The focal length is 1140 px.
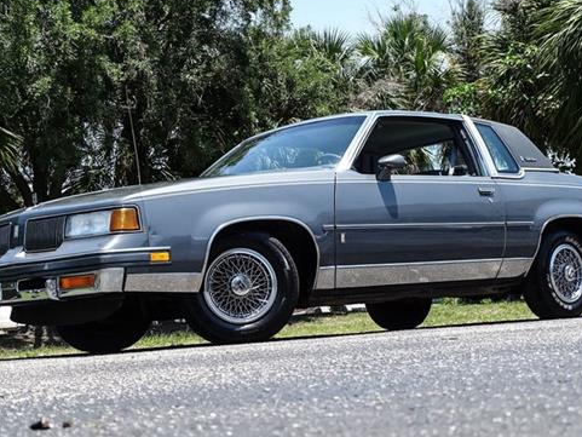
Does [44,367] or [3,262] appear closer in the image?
[44,367]

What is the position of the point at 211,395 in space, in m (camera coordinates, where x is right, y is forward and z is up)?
(-0.29, 4.21, -0.65)

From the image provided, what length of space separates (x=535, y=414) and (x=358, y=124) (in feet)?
15.4

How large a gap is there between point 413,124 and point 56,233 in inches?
109

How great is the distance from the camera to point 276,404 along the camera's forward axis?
3849 mm

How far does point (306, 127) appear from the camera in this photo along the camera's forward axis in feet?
26.5

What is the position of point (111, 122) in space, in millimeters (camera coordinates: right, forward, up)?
(-2842, 18140, 1517)

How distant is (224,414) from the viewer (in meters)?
3.73

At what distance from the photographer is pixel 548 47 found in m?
17.6

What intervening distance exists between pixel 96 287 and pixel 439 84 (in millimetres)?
18882

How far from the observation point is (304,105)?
2038cm

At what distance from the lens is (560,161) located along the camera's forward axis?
19.9m

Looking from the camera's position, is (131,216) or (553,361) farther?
(131,216)

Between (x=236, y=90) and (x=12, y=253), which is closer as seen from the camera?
(x=12, y=253)

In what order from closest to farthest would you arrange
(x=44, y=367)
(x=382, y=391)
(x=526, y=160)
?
(x=382, y=391)
(x=44, y=367)
(x=526, y=160)

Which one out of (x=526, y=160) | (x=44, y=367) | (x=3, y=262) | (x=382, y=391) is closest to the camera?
(x=382, y=391)

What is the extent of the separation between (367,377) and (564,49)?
44.8 ft

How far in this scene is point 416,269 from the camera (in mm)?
7603

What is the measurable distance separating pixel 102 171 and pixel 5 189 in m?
1.59

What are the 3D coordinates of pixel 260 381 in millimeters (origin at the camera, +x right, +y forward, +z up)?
(-118, 4469, -637)

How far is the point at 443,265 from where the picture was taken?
773 centimetres

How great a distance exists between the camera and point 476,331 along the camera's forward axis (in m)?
7.02

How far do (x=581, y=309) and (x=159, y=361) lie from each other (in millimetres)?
3998
